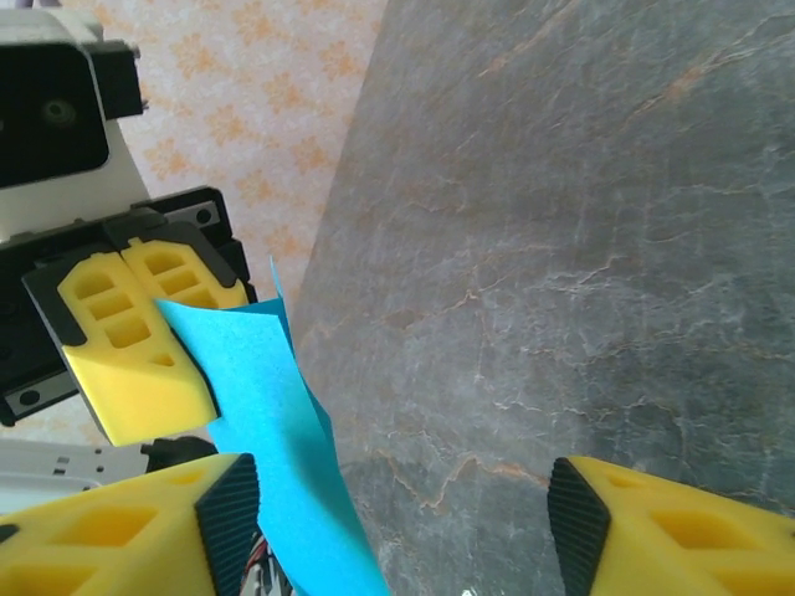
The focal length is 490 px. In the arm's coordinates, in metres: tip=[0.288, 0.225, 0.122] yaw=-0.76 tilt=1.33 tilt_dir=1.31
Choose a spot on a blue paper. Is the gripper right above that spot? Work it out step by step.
Blue paper: at (275, 421)
Going straight down, the gripper lands at: (746, 515)
Offset right in the image ≈ -0.027 m
Offset up in the image ≈ 0.015 m
Image right, in the arm's axes = (cos(yaw), sin(yaw)) = (cos(-0.76), sin(-0.76)) = (0.725, -0.689)
Image up, in the arm's axes = (-sin(yaw), cos(yaw)) = (0.689, 0.725)
Move = offset right × image right + offset up × image up = -0.027 × (0.725, -0.689) + 0.015 × (0.689, 0.725) = (-0.009, 0.029) m
New position = tip + move = (0.288, 0.225) + (-0.009, 0.029) = (0.279, 0.254) m
Length of the move = √((-0.009)² + 0.029²) = 0.030 m
Lined up (within 0.02 m)? 0.030 ≥ 0.02, so no
